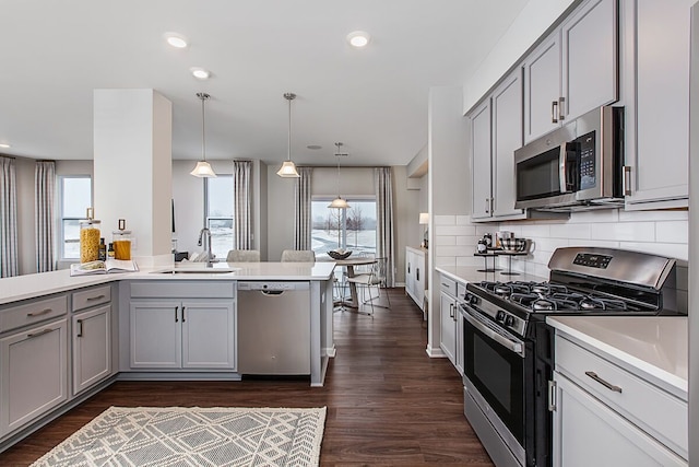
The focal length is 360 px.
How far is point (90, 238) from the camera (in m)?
2.955
